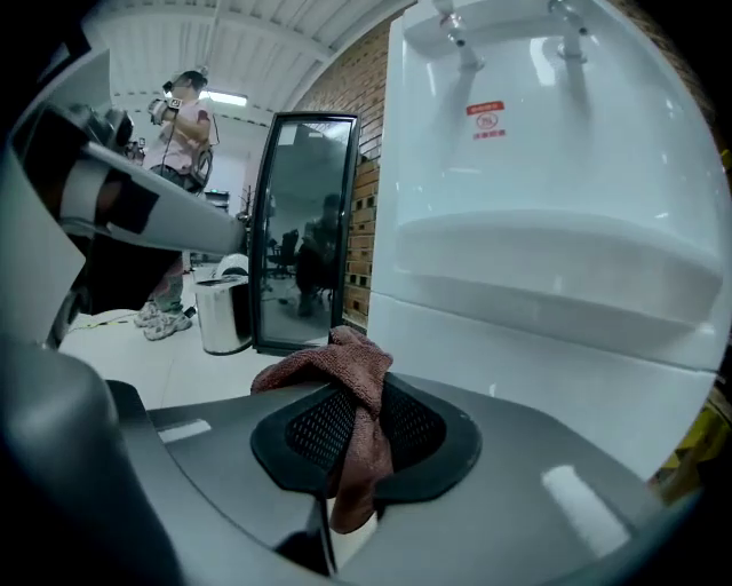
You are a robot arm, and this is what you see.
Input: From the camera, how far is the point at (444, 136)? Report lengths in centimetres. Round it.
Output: About 12 cm.
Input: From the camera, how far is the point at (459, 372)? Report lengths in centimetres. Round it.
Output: About 10 cm.
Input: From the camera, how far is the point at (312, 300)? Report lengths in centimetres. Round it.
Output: About 65 cm.
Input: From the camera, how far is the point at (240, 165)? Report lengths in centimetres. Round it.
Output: About 244 cm.
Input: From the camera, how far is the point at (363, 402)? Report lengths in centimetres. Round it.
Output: About 9 cm.
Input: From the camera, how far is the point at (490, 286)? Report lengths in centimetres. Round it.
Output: About 9 cm.
